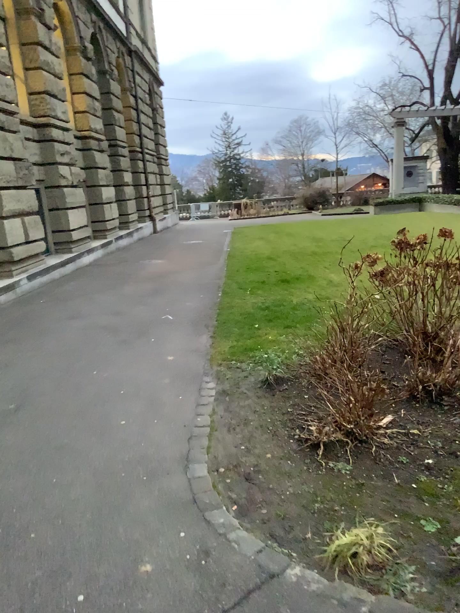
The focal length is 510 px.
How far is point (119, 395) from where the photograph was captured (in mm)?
4047

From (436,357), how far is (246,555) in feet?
7.19

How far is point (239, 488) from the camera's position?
2.69 metres

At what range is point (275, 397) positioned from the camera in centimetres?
378

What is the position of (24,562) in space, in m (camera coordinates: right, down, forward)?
(-0.89, 1.15, 2.22)

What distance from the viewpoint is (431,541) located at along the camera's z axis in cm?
217

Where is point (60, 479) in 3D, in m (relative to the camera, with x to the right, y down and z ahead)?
(-0.96, 1.02, 2.89)

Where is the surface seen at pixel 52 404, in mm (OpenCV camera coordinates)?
(-1358, 809, 3928)

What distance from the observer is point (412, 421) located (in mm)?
3168

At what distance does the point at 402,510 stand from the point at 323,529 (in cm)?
39

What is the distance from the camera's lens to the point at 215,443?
3199 mm

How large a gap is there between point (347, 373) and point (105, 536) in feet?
5.79

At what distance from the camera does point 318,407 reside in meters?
3.38

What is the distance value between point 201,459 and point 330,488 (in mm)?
796

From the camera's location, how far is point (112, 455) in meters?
3.11

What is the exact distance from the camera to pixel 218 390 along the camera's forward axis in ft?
13.3

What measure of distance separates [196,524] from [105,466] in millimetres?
807
